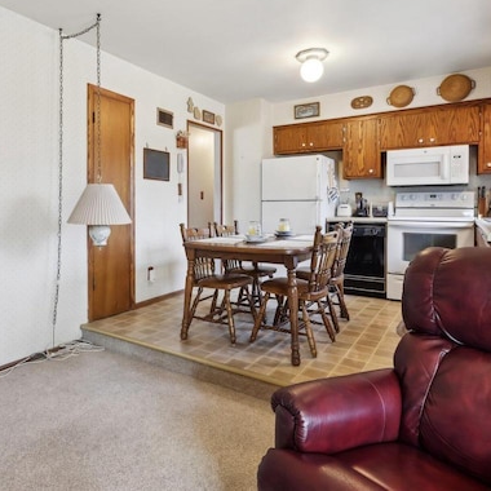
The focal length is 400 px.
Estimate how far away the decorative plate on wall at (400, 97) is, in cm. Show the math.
Endpoints: (387, 96), (414, 96)
True size: about 31.9 cm
Size in the image = 414 - 387 = 27 px
Depth = focal length * true size / size in the image = 400 * 31.9 / 27 = 472.6 cm
